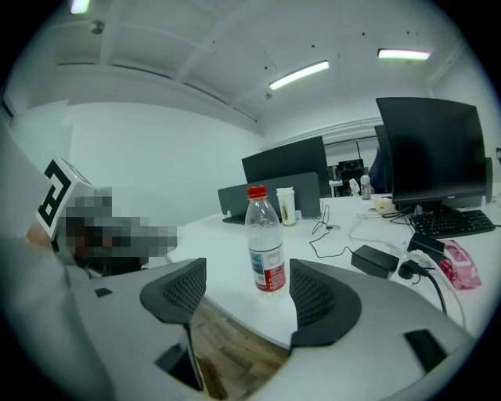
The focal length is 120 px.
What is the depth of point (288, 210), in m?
0.546
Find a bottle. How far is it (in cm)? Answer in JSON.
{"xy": [266, 251], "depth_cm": 17.7}
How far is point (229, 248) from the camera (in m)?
0.464
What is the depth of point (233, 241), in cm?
52.3
